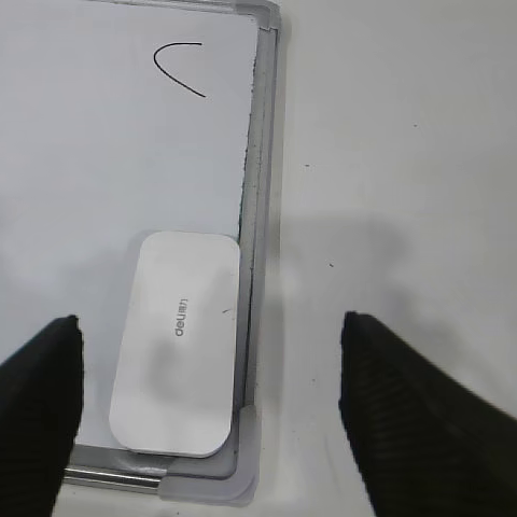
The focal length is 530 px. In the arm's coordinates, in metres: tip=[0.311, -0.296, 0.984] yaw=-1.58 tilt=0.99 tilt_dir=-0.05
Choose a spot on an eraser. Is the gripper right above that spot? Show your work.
Eraser: pixel (175, 359)
Spot straight below the gripper: (187, 471)
Offset right in the image ≈ -0.007 m
Offset up in the image ≈ 0.050 m
Image right, in the arm's axes = (cos(yaw), sin(yaw)) = (cos(-1.58), sin(-1.58)) = (-0.009, -1.000)
Image up, in the arm's axes = (-sin(yaw), cos(yaw)) = (1.000, -0.009)
Move = offset right * image right + offset up * image up = -0.007 * (-0.009, -1.000) + 0.050 * (1.000, -0.009) = (0.050, 0.007) m
New position = tip + move = (0.311, -0.296) + (0.050, 0.007) = (0.361, -0.289) m
Length of the move = sqrt(0.050^2 + 0.007^2) = 0.050 m
Lined up (within 0.02 m)? 0.050 >= 0.02, so no
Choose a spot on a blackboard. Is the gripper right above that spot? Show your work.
Blackboard: pixel (255, 162)
Spot straight below the gripper: (187, 471)
Offset right in the image ≈ 0.052 m
Offset up in the image ≈ 0.222 m
Image right, in the arm's axes = (cos(yaw), sin(yaw)) = (cos(-1.58), sin(-1.58)) = (-0.009, -1.000)
Image up, in the arm's axes = (-sin(yaw), cos(yaw)) = (1.000, -0.009)
Move = offset right * image right + offset up * image up = 0.052 * (-0.009, -1.000) + 0.222 * (1.000, -0.009) = (0.222, -0.054) m
New position = tip + move = (0.311, -0.296) + (0.222, -0.054) = (0.533, -0.350) m
Length of the move = sqrt(0.222^2 + (-0.054)^2) = 0.228 m
Lined up (within 0.02 m)? 0.228 >= 0.02, so no
